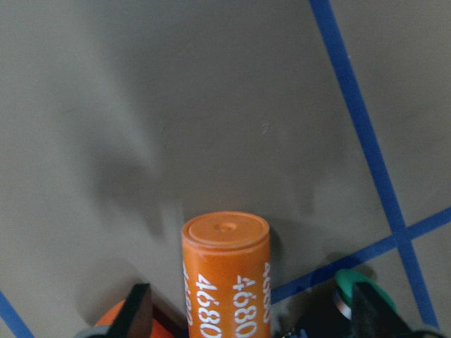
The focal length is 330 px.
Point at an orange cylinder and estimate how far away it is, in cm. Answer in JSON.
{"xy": [226, 243], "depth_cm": 15.5}
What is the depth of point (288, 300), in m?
0.213
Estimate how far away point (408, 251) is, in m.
0.212
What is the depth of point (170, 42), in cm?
17.3
